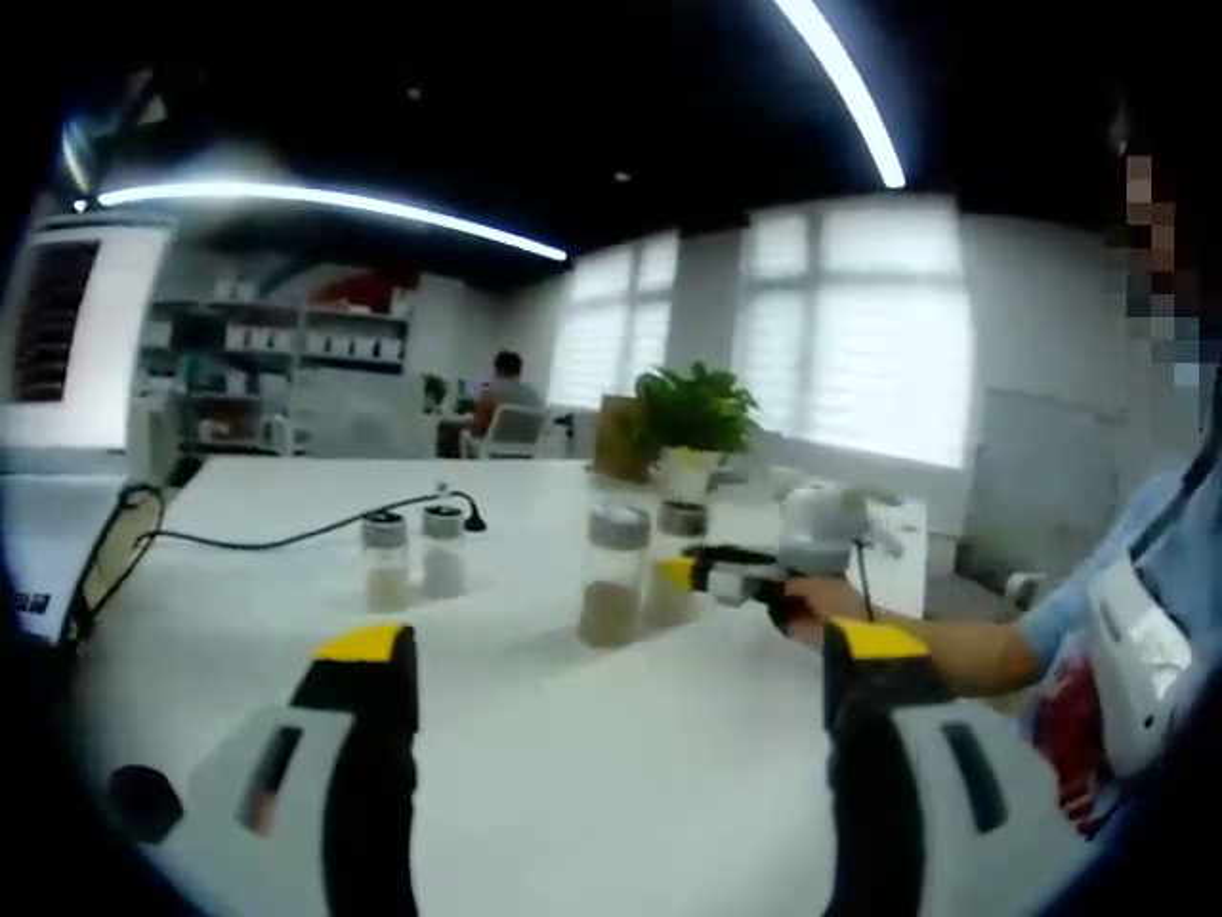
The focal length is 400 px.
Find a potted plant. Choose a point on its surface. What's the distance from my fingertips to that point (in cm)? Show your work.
Where the fingertips would meet: at (613, 606), depth ≈ 12.4 cm
Potted plant: at (694, 419), depth ≈ 105.1 cm
Forward = object depth − fingertip depth = 105.1 − 12.4 = 92.7 cm
Right of the fingertips ≈ 19.6 cm
Down from the fingertips ≈ -14.0 cm
Distance = √(forward² + right² + down²) = √(92.7² + 19.6² + (-14.0)²) = 95.8 cm
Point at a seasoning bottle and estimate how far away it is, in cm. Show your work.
Pixel: (617, 530)
Edges: (585, 573), (640, 578)
Size in the image = √((640 − 585)² + (578 − 573)²) = 55 px
True size ≈ 4.8 cm
Distance from the camera = focal length × true size ÷ size in the image = 400 × 4.8 ÷ 55 = 34.9 cm
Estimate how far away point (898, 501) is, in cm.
132.7
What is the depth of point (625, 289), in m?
3.71
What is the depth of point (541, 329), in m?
4.76
